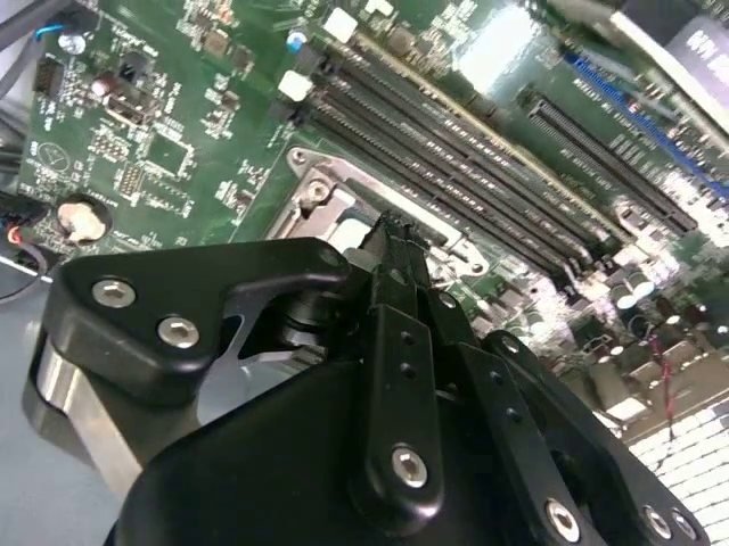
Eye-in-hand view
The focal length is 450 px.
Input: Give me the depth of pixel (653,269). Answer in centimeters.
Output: 21 centimeters
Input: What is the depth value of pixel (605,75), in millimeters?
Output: 148 millimeters
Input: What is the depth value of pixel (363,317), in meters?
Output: 0.10 meters
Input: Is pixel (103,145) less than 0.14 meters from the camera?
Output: no
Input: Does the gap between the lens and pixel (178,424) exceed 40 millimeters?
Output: yes
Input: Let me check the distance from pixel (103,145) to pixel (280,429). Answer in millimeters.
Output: 164 millimeters
